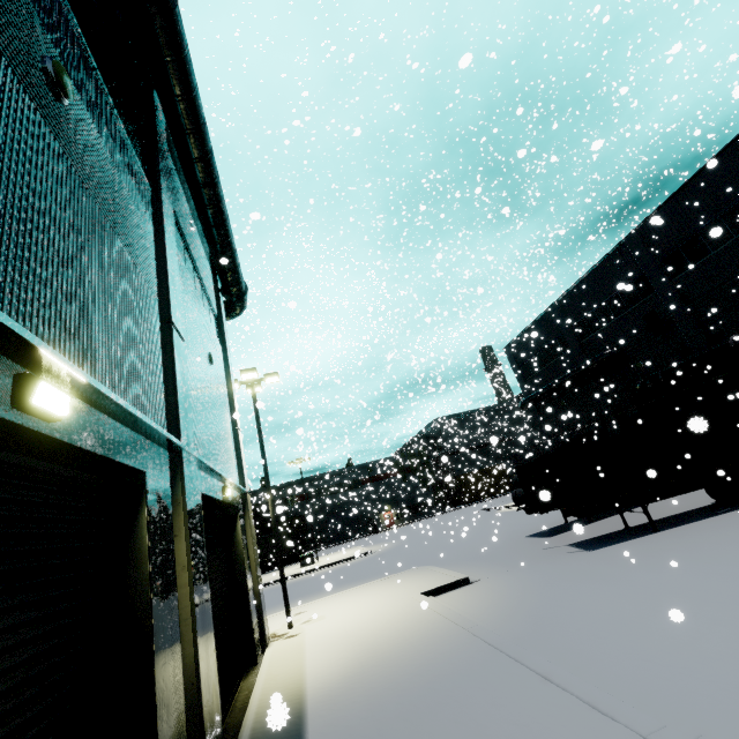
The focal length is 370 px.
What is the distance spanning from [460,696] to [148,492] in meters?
5.85

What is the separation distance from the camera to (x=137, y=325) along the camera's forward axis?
5887 mm

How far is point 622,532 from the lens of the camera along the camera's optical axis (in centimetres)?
1488

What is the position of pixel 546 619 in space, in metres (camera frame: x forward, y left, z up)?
(8.71, -4.18, -5.89)

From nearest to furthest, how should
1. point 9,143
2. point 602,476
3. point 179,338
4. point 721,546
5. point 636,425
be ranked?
point 9,143, point 179,338, point 721,546, point 602,476, point 636,425

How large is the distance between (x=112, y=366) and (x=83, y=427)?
1.18 metres

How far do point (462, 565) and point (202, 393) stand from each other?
14295 millimetres

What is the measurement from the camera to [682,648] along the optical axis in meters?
6.09

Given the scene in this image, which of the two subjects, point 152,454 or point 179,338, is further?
point 179,338

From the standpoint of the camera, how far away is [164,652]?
4.67m

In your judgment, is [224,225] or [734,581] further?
[224,225]

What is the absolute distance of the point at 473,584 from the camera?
1341cm

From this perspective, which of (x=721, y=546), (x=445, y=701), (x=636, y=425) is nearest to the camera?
(x=445, y=701)

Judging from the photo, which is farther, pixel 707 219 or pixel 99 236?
pixel 707 219

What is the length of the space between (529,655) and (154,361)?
840cm

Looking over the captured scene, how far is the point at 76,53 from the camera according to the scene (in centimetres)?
539

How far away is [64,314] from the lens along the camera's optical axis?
3764 mm

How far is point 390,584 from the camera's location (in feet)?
52.5

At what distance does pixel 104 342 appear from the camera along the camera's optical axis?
15.0 feet

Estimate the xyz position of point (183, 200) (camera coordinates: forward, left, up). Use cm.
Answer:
(1253, 632, 574)

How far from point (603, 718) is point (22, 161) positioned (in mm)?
8965

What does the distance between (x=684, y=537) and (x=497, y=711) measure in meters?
10.7

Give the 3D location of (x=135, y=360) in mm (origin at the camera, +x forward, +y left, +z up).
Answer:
(5504, 3483, 129)
